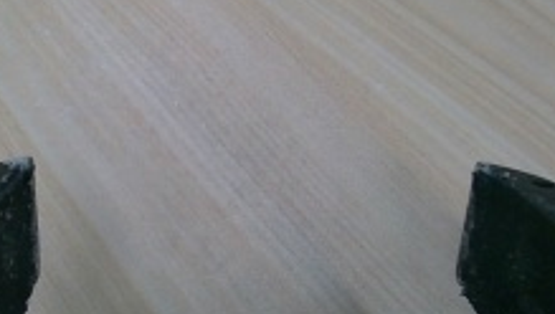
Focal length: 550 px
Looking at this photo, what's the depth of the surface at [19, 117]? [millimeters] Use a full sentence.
Looking through the camera, the surface at [19, 117] is about 136 millimeters away.
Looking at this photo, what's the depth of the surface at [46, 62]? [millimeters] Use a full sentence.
Looking through the camera, the surface at [46, 62] is about 146 millimeters away.
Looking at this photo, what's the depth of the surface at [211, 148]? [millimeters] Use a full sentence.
Looking through the camera, the surface at [211, 148] is about 142 millimeters away.
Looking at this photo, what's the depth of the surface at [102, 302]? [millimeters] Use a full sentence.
Looking through the camera, the surface at [102, 302] is about 118 millimeters away.
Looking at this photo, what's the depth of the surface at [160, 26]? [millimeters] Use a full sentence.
Looking through the camera, the surface at [160, 26] is about 159 millimeters away.
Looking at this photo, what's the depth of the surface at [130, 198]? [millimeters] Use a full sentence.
Looking through the camera, the surface at [130, 198] is about 131 millimeters away.
